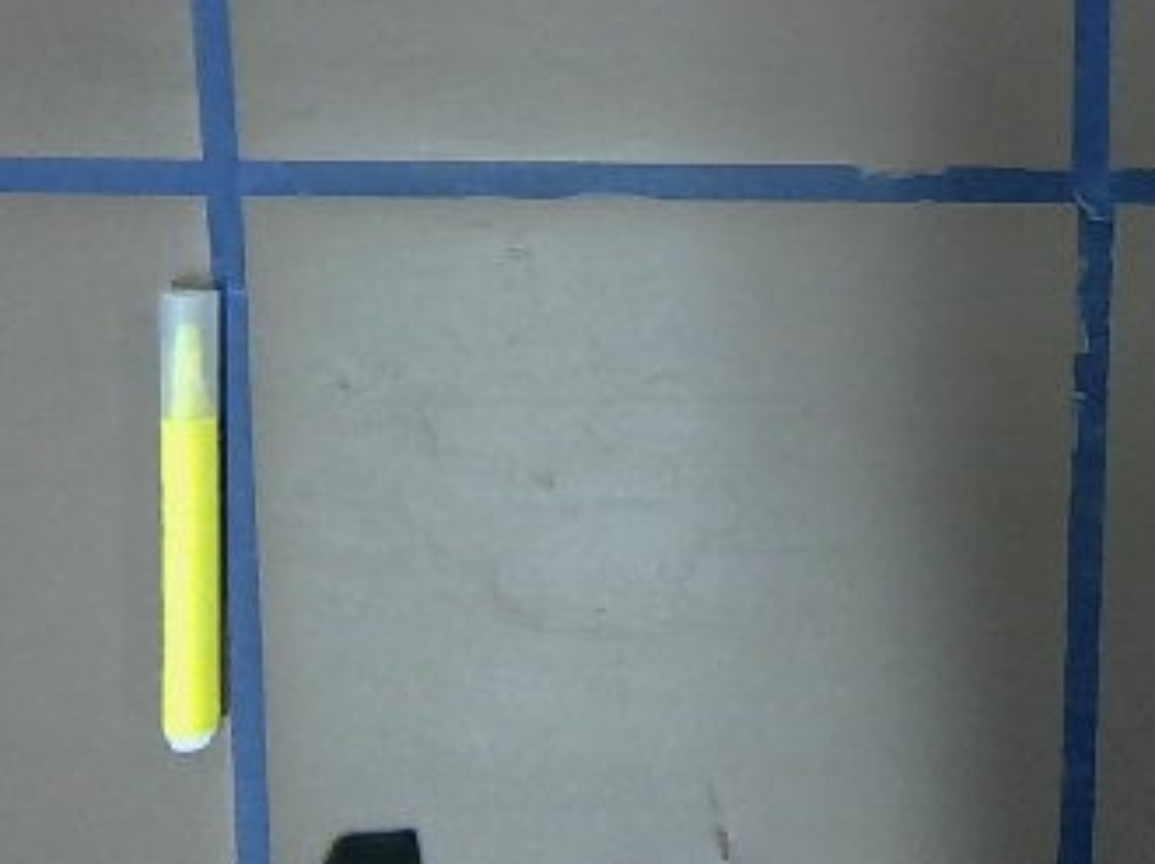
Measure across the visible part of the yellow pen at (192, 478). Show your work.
True span ≈ 13.3 cm
Edge pixels: (192, 288), (192, 750)
Apparent span = 750 − 288 = 462 px
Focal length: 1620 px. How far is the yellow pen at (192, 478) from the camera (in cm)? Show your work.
Distance from the camera = focal length × true span ÷ apparent span = 1620 × 13.3 ÷ 462 = 46.6 cm
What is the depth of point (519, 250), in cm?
45.3
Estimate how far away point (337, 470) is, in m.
0.46
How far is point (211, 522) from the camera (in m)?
0.46
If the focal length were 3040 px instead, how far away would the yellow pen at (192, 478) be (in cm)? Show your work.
Distance from the camera = focal length × true span ÷ apparent span = 3040 × 13.3 ÷ 462 = 87.5 cm
